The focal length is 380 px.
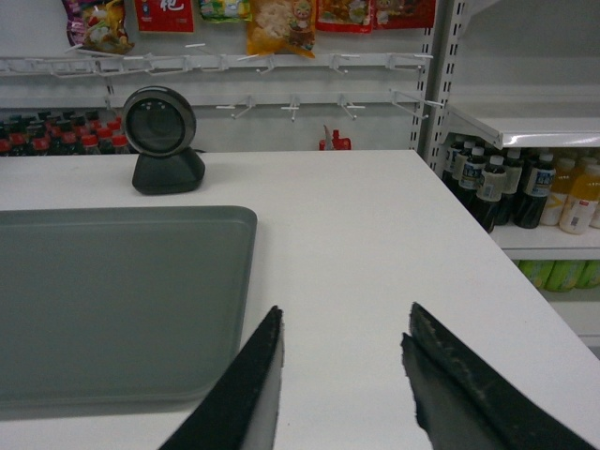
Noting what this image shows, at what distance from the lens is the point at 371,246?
16.29 inches

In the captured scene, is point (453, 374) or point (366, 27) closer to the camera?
point (453, 374)

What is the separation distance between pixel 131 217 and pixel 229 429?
43.6 cm

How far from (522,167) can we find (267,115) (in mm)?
723

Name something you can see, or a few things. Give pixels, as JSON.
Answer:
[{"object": "shelf", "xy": [525, 123]}]

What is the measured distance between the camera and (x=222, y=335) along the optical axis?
29.4 cm

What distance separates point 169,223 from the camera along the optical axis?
0.447 metres

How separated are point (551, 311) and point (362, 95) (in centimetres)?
90.3

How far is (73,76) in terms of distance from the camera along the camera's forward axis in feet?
3.400

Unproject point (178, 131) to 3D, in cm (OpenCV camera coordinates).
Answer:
(-17.2, -13.6, 50.3)

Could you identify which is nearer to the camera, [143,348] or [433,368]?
[433,368]

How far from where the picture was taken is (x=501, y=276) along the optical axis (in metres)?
0.367

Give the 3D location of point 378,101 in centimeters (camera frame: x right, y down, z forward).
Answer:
(21.1, -38.6, 110.3)

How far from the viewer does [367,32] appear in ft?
3.252

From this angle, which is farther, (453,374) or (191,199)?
(191,199)

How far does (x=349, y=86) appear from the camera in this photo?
3.551 feet

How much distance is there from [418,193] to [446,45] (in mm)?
735

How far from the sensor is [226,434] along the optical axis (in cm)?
6.1
